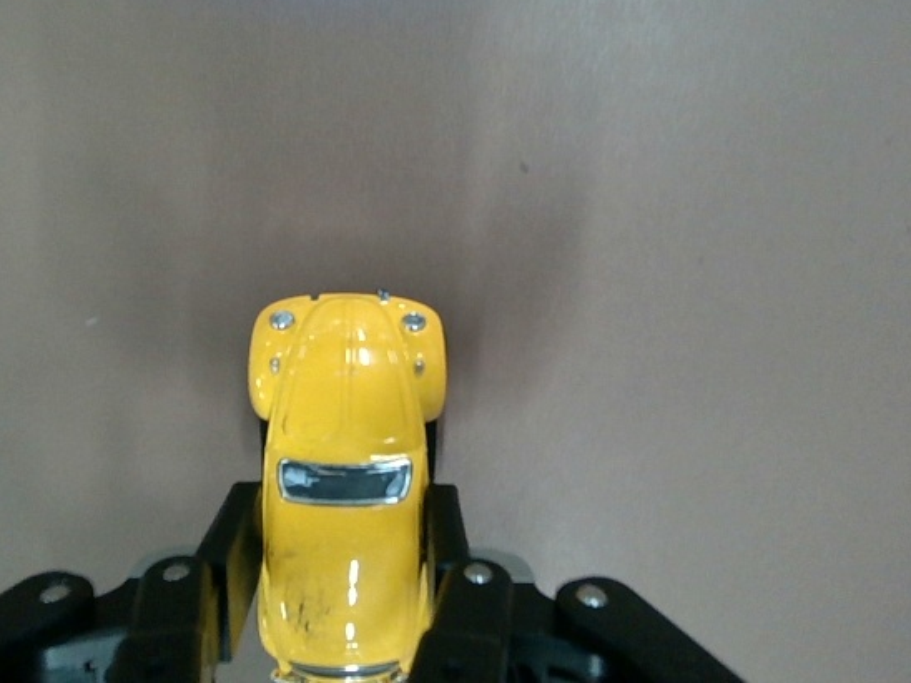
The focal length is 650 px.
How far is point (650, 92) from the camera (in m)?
0.151
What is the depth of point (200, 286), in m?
0.168
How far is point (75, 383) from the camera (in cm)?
17.5
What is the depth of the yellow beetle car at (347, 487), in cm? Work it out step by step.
Real size ≈ 3.5 cm
Edge pixels: (263, 487), (426, 487)
Apparent size = 426 - 263 = 163 px
Depth = focal length × real size / apparent size = 650 × 3.5 / 163 = 14.0 cm
